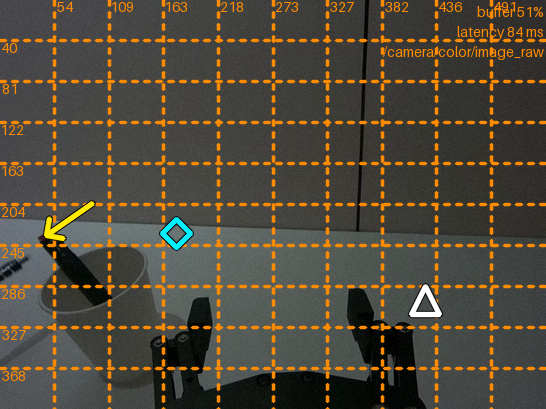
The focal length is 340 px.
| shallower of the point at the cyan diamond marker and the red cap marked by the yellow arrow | the red cap marked by the yellow arrow |
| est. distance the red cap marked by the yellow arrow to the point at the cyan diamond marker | 25.2 centimeters |
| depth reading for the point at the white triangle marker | 39.1 centimeters |
